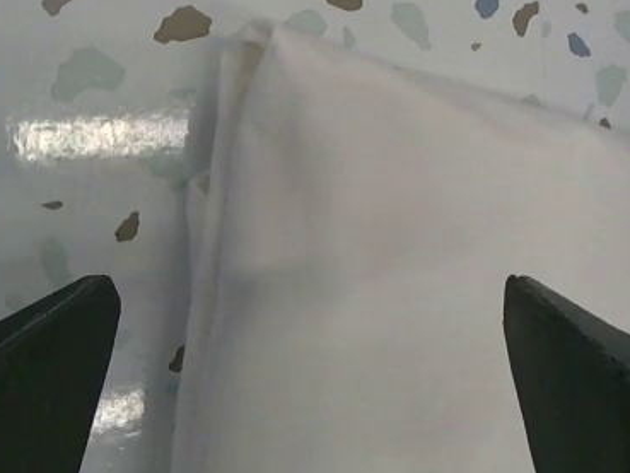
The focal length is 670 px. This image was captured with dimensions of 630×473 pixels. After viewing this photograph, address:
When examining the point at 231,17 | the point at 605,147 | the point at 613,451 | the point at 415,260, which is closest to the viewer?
the point at 613,451

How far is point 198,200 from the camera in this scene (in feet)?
0.73

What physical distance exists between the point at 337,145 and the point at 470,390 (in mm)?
111

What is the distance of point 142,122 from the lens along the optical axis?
210 millimetres

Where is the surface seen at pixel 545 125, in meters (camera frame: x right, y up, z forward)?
(0.100, 0.048, 0.280)

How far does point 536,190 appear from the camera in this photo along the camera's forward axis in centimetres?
27.8

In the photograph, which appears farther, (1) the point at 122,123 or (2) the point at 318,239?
(2) the point at 318,239

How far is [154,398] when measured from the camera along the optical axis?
8.72 inches

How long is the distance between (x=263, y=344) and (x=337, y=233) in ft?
0.15

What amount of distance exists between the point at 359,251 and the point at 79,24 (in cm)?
11.8

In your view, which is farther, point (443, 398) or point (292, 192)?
point (443, 398)

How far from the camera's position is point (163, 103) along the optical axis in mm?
213

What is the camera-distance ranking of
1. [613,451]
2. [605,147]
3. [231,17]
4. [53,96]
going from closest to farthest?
1. [613,451]
2. [53,96]
3. [231,17]
4. [605,147]

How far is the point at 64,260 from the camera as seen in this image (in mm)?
205

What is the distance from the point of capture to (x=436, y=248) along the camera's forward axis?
0.25 meters

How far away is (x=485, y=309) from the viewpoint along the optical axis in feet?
0.87

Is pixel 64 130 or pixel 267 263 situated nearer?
pixel 64 130

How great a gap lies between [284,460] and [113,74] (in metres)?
0.14

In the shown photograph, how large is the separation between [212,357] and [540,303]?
0.438 feet

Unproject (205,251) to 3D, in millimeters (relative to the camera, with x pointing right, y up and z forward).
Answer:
(-36, -5, 224)

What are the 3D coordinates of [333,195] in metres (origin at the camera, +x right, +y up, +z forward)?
(0.007, 0.014, 0.232)

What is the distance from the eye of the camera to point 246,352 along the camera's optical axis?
232mm

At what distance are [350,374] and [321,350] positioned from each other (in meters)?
0.01
